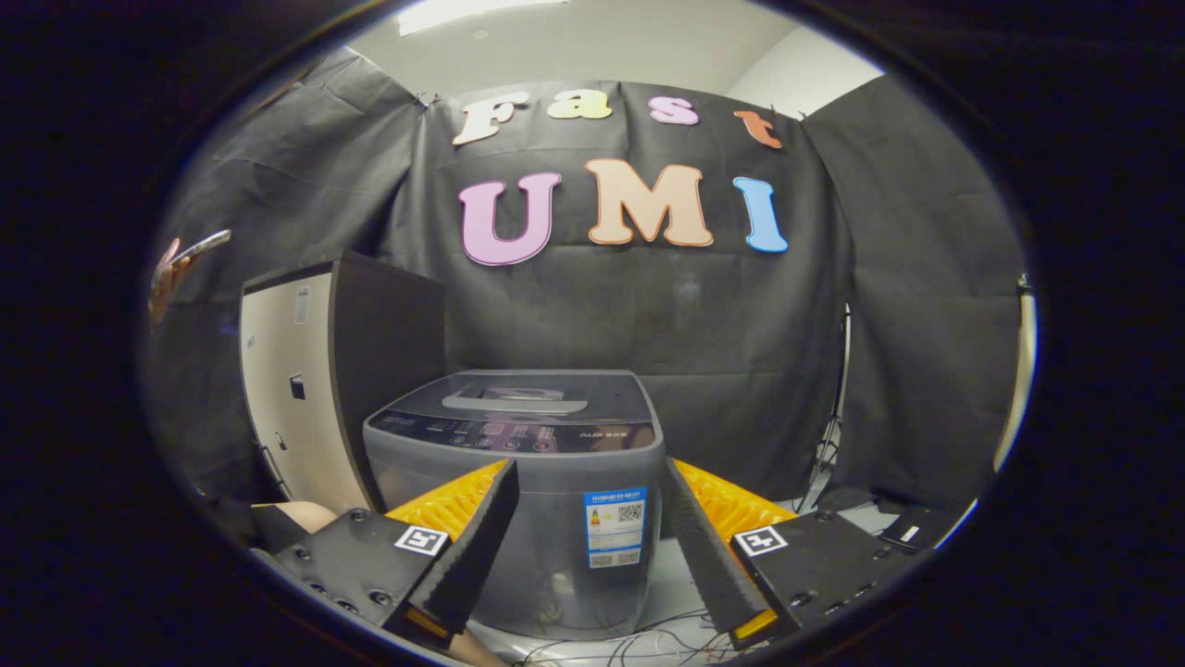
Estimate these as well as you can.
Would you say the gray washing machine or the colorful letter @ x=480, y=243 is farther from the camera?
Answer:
The colorful letter
